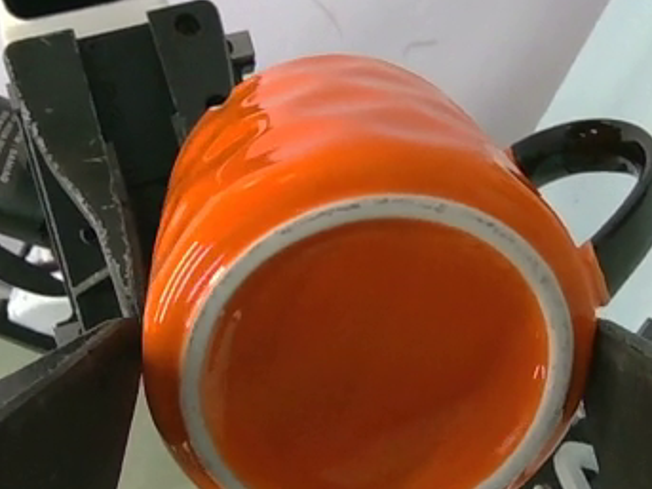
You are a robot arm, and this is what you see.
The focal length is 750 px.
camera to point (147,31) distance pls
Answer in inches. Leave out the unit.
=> 9.5
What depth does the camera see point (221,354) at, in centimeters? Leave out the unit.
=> 12.2
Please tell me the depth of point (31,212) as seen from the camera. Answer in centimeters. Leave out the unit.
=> 30.3
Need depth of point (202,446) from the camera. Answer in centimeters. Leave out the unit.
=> 12.6
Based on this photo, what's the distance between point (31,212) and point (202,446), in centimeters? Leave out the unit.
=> 20.7
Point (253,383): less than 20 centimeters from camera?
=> yep
